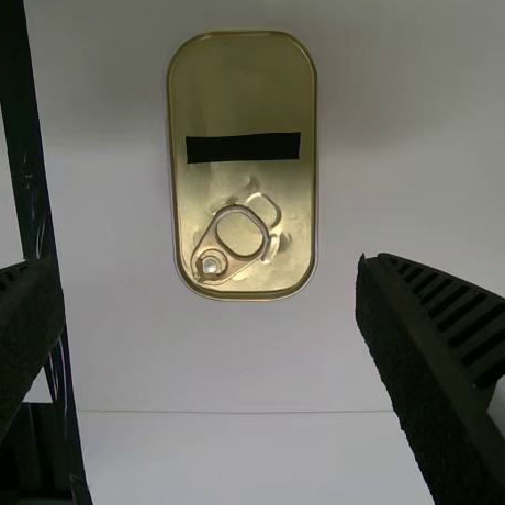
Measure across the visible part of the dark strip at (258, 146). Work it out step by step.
True size ≈ 4.3 cm
Edges: (186, 150), (299, 145)
Apparent size = √((299 − 186)² + (150 − 145)²) = 113 px
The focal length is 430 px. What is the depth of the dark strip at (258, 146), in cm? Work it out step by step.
Depth = focal length × true size / apparent size = 430 × 4.3 / 113 = 16.4 cm
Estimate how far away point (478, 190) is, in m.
0.210
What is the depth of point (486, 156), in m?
0.206
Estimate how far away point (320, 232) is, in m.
0.217
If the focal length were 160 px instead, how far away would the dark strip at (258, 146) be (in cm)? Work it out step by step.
Depth = focal length × true size / apparent size = 160 × 4.3 / 113 = 6.1 cm
